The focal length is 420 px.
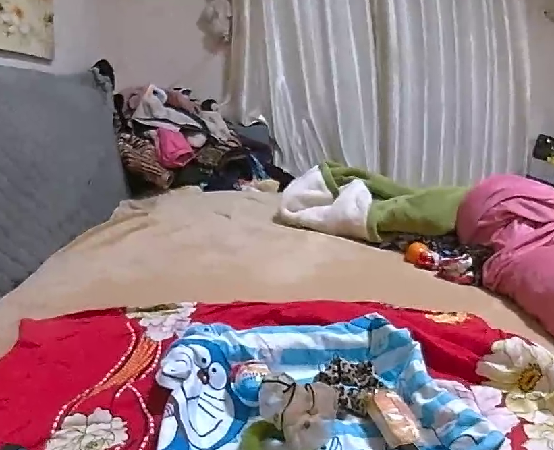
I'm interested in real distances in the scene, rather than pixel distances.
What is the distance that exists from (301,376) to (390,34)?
262.3 centimetres

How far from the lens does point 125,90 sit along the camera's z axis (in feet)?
7.093

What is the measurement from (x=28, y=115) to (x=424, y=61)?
2.489 metres

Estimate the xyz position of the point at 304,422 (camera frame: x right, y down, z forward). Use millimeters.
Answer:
(30, 183, 361)

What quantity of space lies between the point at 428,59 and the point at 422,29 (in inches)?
8.64

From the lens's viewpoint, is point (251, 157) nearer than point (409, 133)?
Yes

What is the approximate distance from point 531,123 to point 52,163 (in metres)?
3.203

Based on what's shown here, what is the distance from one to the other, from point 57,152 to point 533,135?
319.3cm

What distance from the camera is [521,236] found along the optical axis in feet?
2.690

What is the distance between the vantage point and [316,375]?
0.475 metres

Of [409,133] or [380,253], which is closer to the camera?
[380,253]

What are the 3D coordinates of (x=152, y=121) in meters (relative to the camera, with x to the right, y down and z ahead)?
(-0.586, -0.531, 1.949)

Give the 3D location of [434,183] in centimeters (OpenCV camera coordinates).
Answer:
(112.8, -34.3, 284.9)

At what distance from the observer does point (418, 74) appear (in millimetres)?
2660

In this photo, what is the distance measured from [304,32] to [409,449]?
9.125ft

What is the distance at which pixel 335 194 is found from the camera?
4.196 ft

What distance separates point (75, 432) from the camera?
0.367 metres

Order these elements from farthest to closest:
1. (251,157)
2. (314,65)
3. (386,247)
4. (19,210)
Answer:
(314,65) → (251,157) → (386,247) → (19,210)

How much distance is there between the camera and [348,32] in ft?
8.308

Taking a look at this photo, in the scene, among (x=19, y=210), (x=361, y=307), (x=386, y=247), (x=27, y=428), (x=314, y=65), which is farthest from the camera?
(x=314, y=65)

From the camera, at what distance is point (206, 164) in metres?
1.958

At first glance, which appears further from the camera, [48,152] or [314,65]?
[314,65]

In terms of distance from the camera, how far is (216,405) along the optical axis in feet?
1.492
